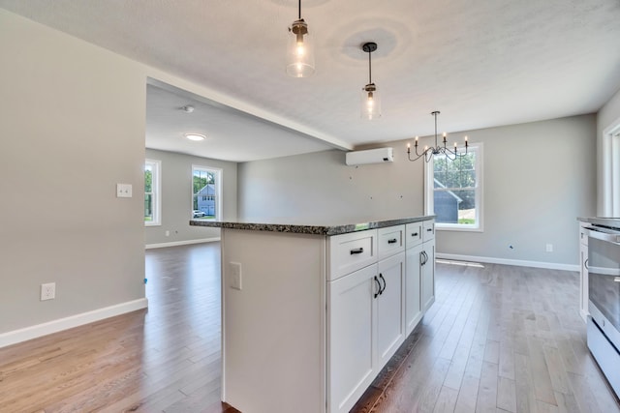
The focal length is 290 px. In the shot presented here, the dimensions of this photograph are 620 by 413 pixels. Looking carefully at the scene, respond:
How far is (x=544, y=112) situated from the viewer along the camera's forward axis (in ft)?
13.8

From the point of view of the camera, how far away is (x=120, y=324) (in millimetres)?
2371

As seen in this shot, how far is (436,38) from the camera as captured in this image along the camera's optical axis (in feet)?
7.62

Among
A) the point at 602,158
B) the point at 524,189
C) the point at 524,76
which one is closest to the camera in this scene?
the point at 524,76

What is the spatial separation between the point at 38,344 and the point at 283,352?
1999 mm

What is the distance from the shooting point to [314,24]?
7.06 feet

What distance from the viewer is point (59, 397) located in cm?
148

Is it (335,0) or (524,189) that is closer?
(335,0)

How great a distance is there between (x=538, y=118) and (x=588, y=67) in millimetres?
1865

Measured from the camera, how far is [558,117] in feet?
14.6

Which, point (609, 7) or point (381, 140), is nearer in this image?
point (609, 7)

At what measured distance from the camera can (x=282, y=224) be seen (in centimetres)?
122

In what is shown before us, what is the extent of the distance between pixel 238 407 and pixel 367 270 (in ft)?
2.99

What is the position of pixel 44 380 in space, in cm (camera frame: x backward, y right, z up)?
(-162, -150, -98)

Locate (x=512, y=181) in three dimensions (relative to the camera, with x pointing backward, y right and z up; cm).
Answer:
(-480, 340, 42)

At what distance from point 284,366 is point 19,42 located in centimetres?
285

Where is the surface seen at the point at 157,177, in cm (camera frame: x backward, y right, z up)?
(-682, -363, 69)

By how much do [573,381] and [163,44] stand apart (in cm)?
370

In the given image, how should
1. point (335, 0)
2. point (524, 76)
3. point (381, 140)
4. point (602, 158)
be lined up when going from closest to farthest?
1. point (335, 0)
2. point (524, 76)
3. point (602, 158)
4. point (381, 140)

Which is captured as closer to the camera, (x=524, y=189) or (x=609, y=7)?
(x=609, y=7)

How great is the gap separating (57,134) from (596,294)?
397cm

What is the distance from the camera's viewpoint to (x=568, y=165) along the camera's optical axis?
440 centimetres

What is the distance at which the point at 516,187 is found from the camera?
4773 mm
